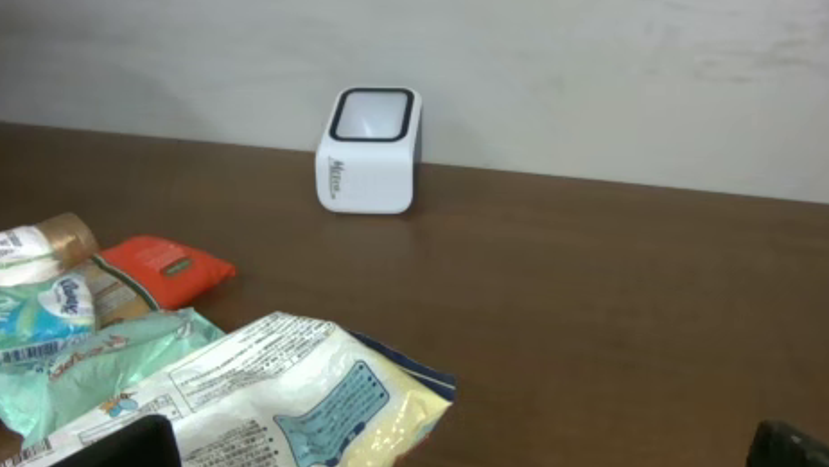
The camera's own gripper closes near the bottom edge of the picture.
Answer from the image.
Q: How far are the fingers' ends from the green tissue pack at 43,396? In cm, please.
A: About 28.6 cm.
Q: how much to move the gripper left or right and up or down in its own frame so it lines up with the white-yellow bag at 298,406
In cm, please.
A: Go 8.3 cm left and 13.1 cm down.
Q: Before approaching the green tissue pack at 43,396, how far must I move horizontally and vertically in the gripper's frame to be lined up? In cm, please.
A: Shift 20.8 cm left and 12.1 cm down.
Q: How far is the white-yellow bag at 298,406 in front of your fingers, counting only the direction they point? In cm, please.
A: 16.0 cm or so.
